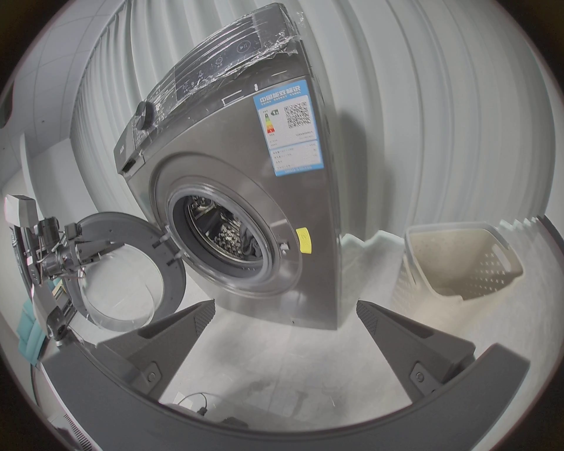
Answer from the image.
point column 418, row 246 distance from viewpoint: 39 centimeters
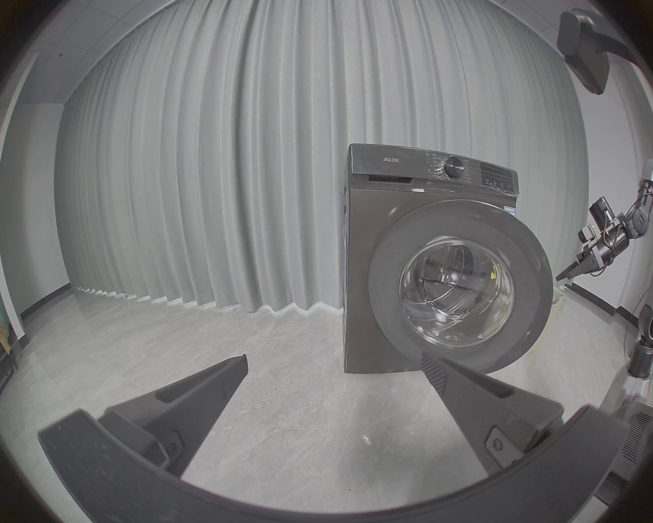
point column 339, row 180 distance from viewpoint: 93 centimeters
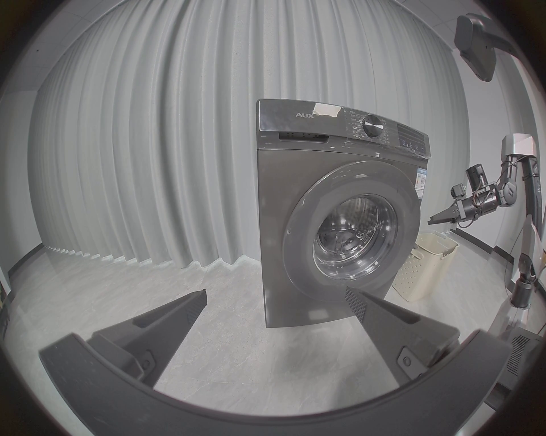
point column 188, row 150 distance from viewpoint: 75 centimeters
